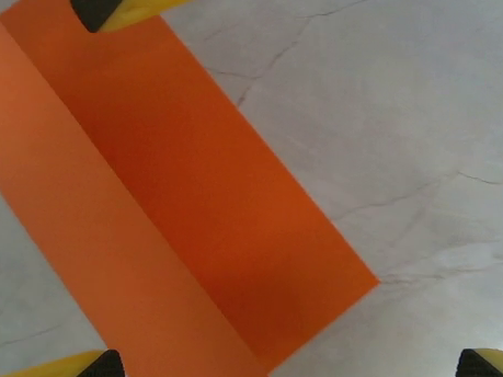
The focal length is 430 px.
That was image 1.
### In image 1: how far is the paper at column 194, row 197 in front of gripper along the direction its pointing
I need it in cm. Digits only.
8.6

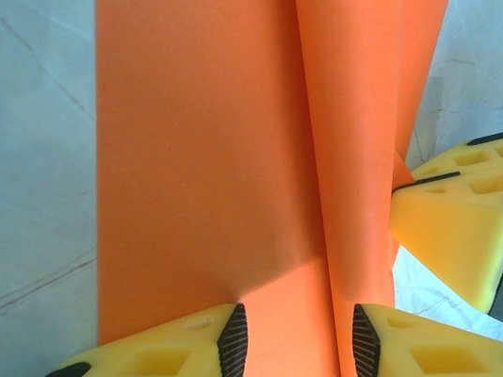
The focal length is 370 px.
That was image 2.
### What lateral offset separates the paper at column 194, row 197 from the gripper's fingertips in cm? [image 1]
left: 3.6

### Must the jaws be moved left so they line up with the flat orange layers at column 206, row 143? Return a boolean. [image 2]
True

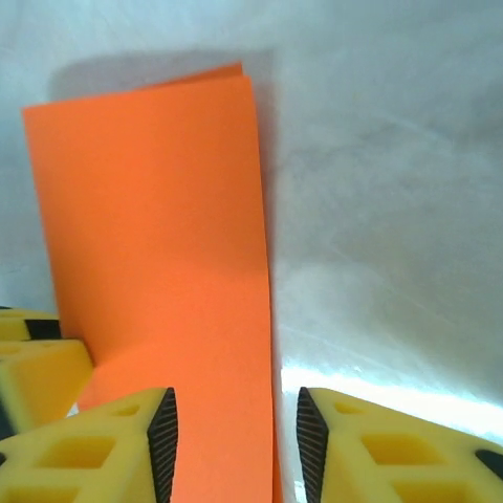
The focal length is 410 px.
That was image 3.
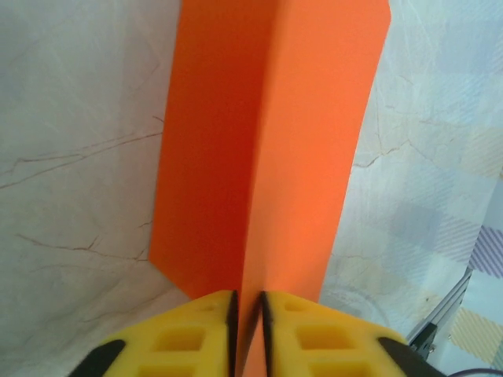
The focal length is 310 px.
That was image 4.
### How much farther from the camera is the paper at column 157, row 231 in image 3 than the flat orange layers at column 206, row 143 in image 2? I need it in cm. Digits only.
6.0

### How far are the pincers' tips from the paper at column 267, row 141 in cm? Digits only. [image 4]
4.9

